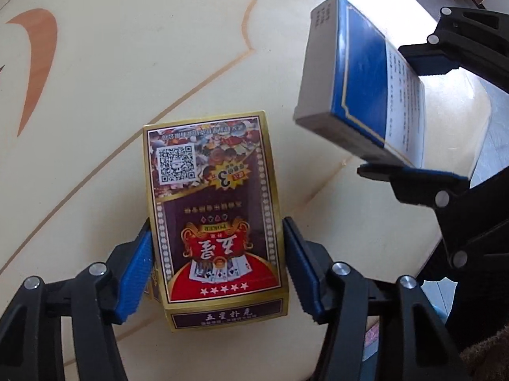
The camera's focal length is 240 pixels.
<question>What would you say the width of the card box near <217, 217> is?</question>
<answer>Somewhere near 5.7 centimeters.</answer>
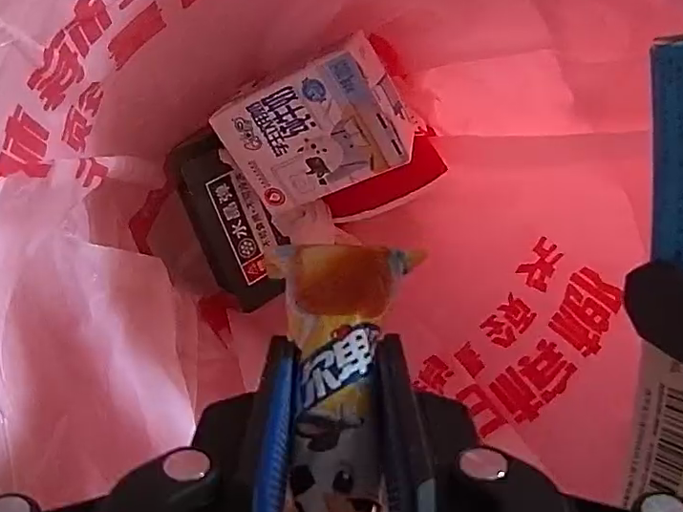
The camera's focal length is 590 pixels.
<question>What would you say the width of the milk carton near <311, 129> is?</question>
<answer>Somewhere near 9.2 centimeters.</answer>
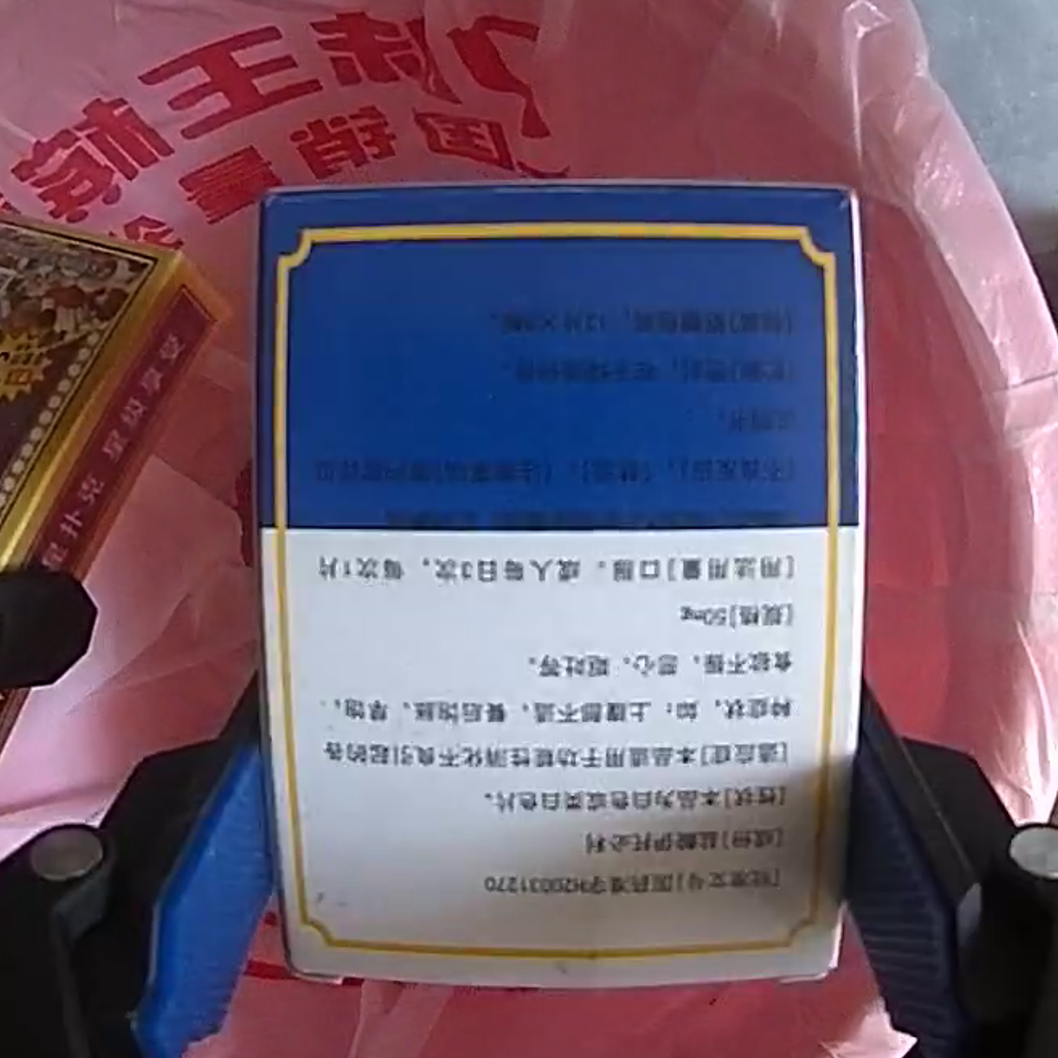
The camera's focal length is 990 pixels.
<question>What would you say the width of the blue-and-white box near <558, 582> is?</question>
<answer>Somewhere near 6.0 centimeters.</answer>
